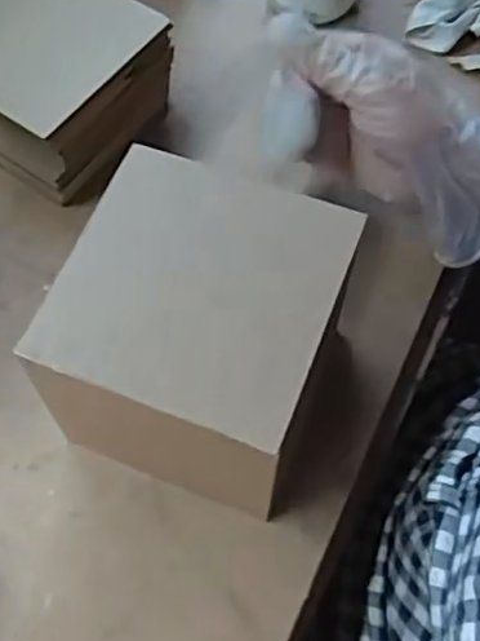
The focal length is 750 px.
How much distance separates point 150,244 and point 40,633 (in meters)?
0.18

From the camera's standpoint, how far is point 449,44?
501 millimetres

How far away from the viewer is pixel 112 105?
422mm

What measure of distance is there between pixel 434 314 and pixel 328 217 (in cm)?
14.1

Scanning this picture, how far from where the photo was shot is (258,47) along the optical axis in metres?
0.53

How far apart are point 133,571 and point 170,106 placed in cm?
29.5

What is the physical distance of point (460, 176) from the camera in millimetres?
379

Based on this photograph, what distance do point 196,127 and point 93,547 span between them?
0.28 meters

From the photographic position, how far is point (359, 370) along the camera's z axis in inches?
16.04

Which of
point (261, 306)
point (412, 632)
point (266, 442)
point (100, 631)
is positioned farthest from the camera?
point (412, 632)

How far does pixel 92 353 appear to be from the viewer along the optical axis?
286mm

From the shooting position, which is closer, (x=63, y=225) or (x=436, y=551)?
(x=436, y=551)

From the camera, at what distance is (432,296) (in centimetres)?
42.3

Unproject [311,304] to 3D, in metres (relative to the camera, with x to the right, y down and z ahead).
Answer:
(0.028, -0.007, 0.299)

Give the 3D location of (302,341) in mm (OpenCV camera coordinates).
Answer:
(24, 8, 290)

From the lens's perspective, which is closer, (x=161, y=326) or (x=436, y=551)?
(x=161, y=326)

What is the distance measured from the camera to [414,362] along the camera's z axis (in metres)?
0.42

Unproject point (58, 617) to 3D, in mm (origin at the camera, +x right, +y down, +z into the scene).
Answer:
(-83, 134, 339)

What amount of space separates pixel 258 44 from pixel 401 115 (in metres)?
0.20

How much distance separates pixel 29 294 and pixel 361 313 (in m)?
0.19

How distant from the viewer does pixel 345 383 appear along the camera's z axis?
40.4 centimetres

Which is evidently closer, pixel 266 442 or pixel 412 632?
pixel 266 442

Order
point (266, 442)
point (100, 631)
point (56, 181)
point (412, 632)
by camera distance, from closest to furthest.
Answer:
point (266, 442) → point (100, 631) → point (412, 632) → point (56, 181)
